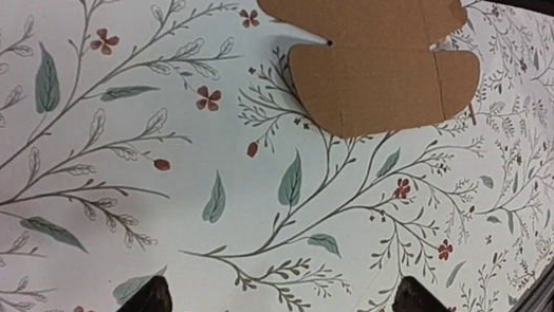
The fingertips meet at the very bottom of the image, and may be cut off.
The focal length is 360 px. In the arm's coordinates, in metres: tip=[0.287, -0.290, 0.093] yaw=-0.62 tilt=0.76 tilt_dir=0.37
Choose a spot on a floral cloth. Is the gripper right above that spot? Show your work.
Floral cloth: at (133, 140)
Going straight down, the gripper lands at: (200, 243)
Gap right in the image ≈ -0.035 m
Gap up in the image ≈ 0.051 m
Image right, in the arm's axes = (cos(yaw), sin(yaw)) = (cos(-0.62), sin(-0.62)) = (0.814, -0.581)
Image up, in the arm's axes = (-sin(yaw), cos(yaw)) = (0.581, 0.814)
Move = gap right × image right + gap up × image up = -0.035 × (0.814, -0.581) + 0.051 × (0.581, 0.814) = (0.001, 0.062) m
Target = tip + move = (0.287, -0.290) + (0.001, 0.062) = (0.288, -0.228) m
Length of the move = √(0.001² + 0.062²) = 0.062 m
Lined up (within 0.02 m)? 0.062 ≥ 0.02, so no
